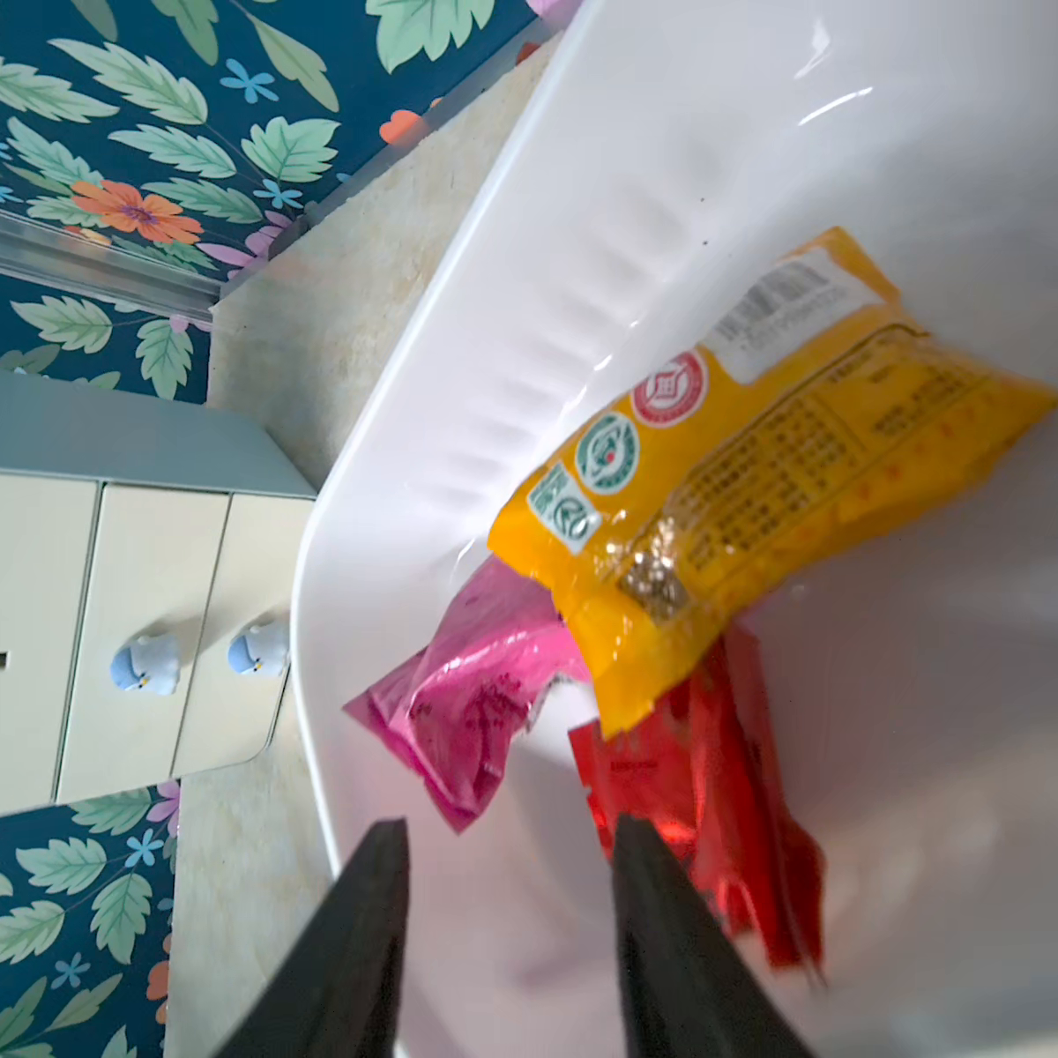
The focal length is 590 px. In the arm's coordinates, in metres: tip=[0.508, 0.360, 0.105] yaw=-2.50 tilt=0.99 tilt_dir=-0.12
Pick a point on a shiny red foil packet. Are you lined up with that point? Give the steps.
Shiny red foil packet: at (726, 802)
Going straight down, the gripper lands at: (666, 794)
Offset right in the picture ≈ 0.019 m
Offset up in the picture ≈ 0.005 m
Picture right, in the arm's axes = (cos(yaw), sin(yaw)) = (cos(-2.50), sin(-2.50)) = (-0.801, -0.598)
Picture up, in the arm's axes = (-sin(yaw), cos(yaw)) = (0.598, -0.801)
Move = offset right · picture right + offset up · picture up = 0.019 · (-0.801, -0.598) + 0.005 · (0.598, -0.801) = (-0.012, -0.015) m
Goal = tip + move = (0.508, 0.360) + (-0.012, -0.015) = (0.496, 0.345) m
Distance to move = √((-0.012)² + (-0.015)²) = 0.019 m
Lined up (within 0.02 m)? 0.019 < 0.02, so yes
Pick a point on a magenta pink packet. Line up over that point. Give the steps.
Magenta pink packet: at (450, 707)
Going straight down, the gripper lands at: (666, 794)
Offset right in the picture ≈ -0.060 m
Offset up in the picture ≈ 0.012 m
Picture right, in the arm's axes = (cos(yaw), sin(yaw)) = (cos(-2.50), sin(-2.50)) = (-0.801, -0.598)
Picture up, in the arm's axes = (-sin(yaw), cos(yaw)) = (0.598, -0.801)
Move = offset right · picture right + offset up · picture up = -0.060 · (-0.801, -0.598) + 0.012 · (0.598, -0.801) = (0.055, 0.026) m
Goal = tip + move = (0.508, 0.360) + (0.055, 0.026) = (0.563, 0.386) m
Distance to move = √(0.055² + 0.026²) = 0.061 m
Lined up to begin with (within 0.02 m)? 0.061 ≥ 0.02, so no
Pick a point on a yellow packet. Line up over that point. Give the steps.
Yellow packet: at (821, 424)
Going straight down, the gripper lands at: (666, 794)
Offset right in the picture ≈ 0.040 m
Offset up in the picture ≈ 0.066 m
Picture right, in the arm's axes = (cos(yaw), sin(yaw)) = (cos(-2.50), sin(-2.50)) = (-0.801, -0.598)
Picture up, in the arm's axes = (-sin(yaw), cos(yaw)) = (0.598, -0.801)
Move = offset right · picture right + offset up · picture up = 0.040 · (-0.801, -0.598) + 0.066 · (0.598, -0.801) = (0.007, -0.077) m
Goal = tip + move = (0.508, 0.360) + (0.007, -0.077) = (0.515, 0.283) m
Distance to move = √(0.007² + (-0.077)²) = 0.077 m
Lined up to begin with (within 0.02 m)? 0.077 ≥ 0.02, so no
